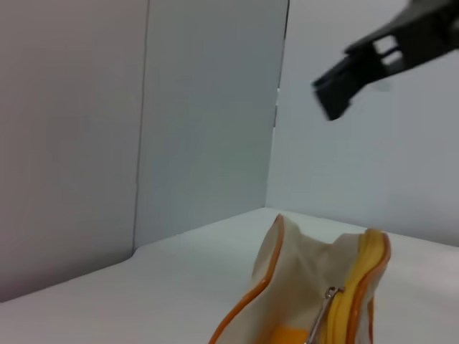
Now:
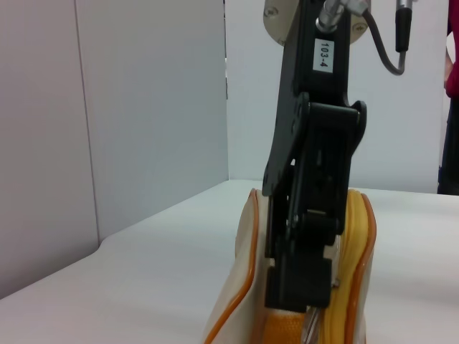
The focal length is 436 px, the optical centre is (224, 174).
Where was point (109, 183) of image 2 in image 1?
[150, 194]
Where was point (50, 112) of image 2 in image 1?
[107, 119]
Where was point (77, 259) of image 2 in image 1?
[110, 264]
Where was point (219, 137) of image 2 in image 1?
[260, 163]
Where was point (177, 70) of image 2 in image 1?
[230, 93]
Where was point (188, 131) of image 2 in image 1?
[232, 154]
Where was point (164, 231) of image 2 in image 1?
[196, 249]
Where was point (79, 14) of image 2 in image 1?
[148, 30]
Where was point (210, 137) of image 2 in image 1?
[252, 162]
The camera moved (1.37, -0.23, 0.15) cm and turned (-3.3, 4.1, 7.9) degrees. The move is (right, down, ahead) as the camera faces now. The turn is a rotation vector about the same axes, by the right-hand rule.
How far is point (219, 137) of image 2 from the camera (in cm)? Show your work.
Same point in image 1: (260, 163)
Lens distortion: small
Corrected for the turn = (260, 163) rotated by (3.3, -4.1, -7.9) degrees = (225, 135)
Parallax in x = 225 - 219 = 6 px, too small to triangulate
Depth by eye ≈ 89.3 cm
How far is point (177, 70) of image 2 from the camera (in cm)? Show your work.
Same point in image 1: (230, 93)
Lens distortion: small
Corrected for the turn = (230, 93) rotated by (3.3, -4.1, -7.9) degrees = (186, 69)
Parallax in x = 186 - 177 = 9 px, too small to triangulate
Depth by eye ≈ 74.0 cm
